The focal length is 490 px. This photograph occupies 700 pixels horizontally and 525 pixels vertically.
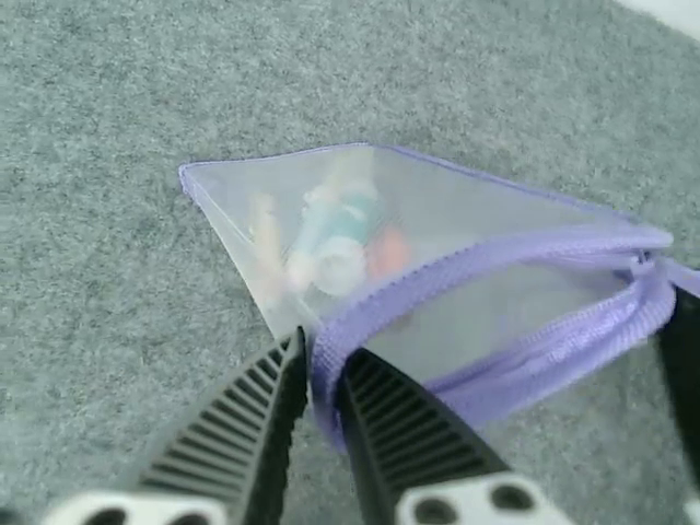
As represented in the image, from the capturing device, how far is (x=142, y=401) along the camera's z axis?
0.266m

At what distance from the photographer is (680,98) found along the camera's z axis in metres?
0.403

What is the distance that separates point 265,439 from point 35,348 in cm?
22.7

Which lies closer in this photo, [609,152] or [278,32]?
[278,32]

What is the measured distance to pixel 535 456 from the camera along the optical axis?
1.036 ft

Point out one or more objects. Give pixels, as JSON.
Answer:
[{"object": "pouch", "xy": [470, 213]}, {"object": "stationery", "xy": [334, 246]}]

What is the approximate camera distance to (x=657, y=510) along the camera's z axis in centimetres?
33.0

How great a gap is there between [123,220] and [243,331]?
92 mm

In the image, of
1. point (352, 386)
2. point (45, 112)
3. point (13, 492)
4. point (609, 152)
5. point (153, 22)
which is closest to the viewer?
point (352, 386)

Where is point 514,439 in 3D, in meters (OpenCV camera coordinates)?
(0.105, 0.111, 0.315)

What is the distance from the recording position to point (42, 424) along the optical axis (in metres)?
0.252

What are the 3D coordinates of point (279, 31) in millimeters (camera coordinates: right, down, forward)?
(-45, -152, 325)

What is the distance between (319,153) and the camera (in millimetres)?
315

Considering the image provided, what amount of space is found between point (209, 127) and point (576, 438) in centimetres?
30.7

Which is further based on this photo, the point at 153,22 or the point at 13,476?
the point at 153,22

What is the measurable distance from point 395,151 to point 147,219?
162 millimetres

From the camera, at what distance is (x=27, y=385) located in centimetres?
25.4

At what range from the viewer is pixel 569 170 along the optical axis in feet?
1.189
